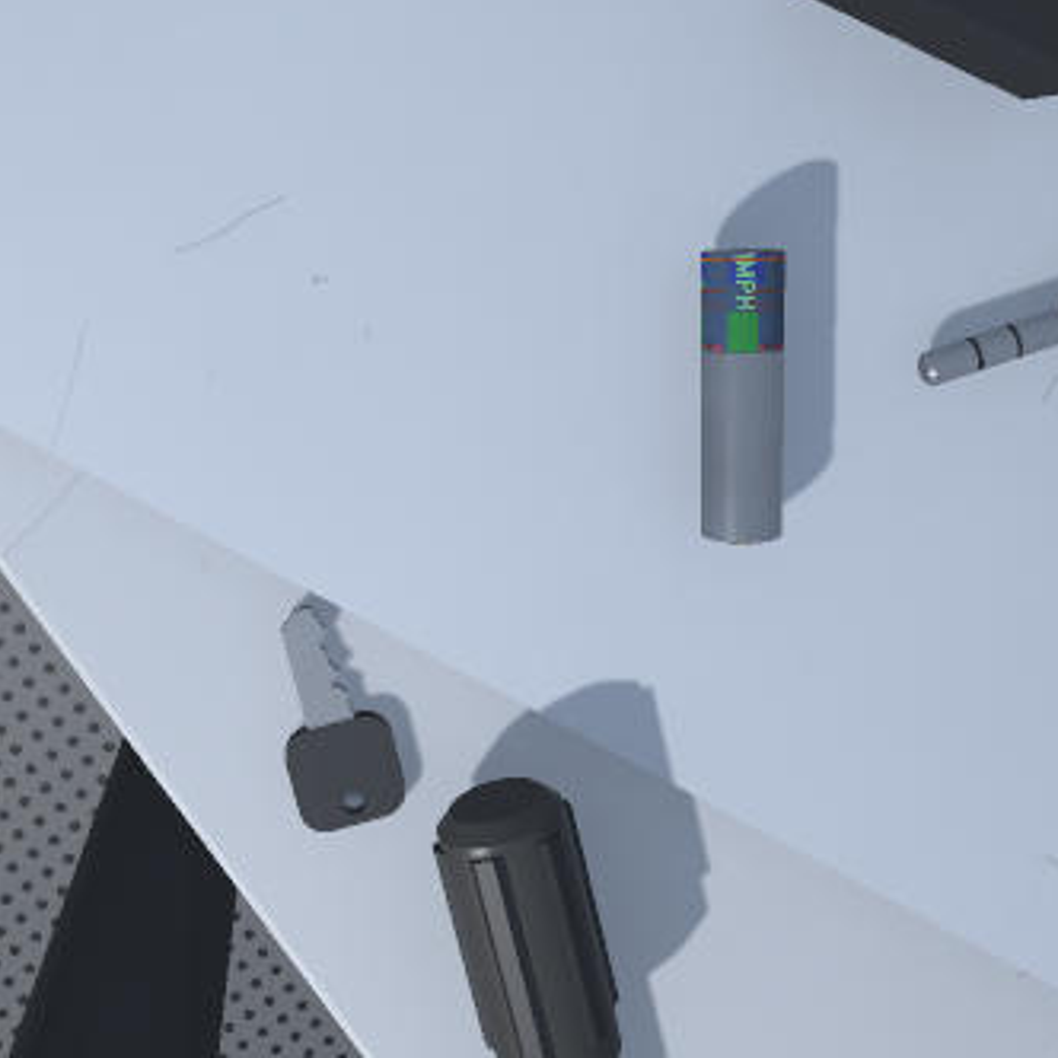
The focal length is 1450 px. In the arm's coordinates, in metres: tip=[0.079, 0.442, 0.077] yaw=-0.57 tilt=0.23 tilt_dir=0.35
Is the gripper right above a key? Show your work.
Key: at (336, 740)
Where the gripper would land: (399, 521)
Gap right in the picture ≈ -0.011 m
Gap up in the picture ≈ -0.040 m
Picture right, in the arm's axes = (cos(yaw), sin(yaw)) = (cos(-0.57), sin(-0.57)) = (0.842, -0.540)
Picture up, in the arm's axes = (-sin(yaw), cos(yaw)) = (0.540, 0.842)
Move = gap right * picture right + gap up * picture up = -0.011 * (0.842, -0.540) + (-0.040) * (0.540, 0.842) = (-0.031, -0.028) m
Target = tip + move = (0.079, 0.442) + (-0.031, -0.028) = (0.048, 0.414) m
Distance to move = sqrt((-0.031)^2 + (-0.028)^2) = 0.042 m
Lined up (within 0.02 m)? 0.042 >= 0.02, so no
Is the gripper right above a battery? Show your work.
Battery: at (740, 396)
Where the gripper would land: (399, 521)
Gap right in the picture ≈ 0.057 m
Gap up in the picture ≈ 0.024 m
Picture right, in the arm's axes = (cos(yaw), sin(yaw)) = (cos(-0.57), sin(-0.57)) = (0.842, -0.540)
Picture up, in the arm's axes = (-sin(yaw), cos(yaw)) = (0.540, 0.842)
Move = gap right * picture right + gap up * picture up = 0.057 * (0.842, -0.540) + 0.024 * (0.540, 0.842) = (0.061, -0.011) m
Target = tip + move = (0.079, 0.442) + (0.061, -0.011) = (0.140, 0.431) m
Distance to move = sqrt(0.061^2 + (-0.011)^2) = 0.062 m
Lined up (within 0.02 m)? 0.062 >= 0.02, so no
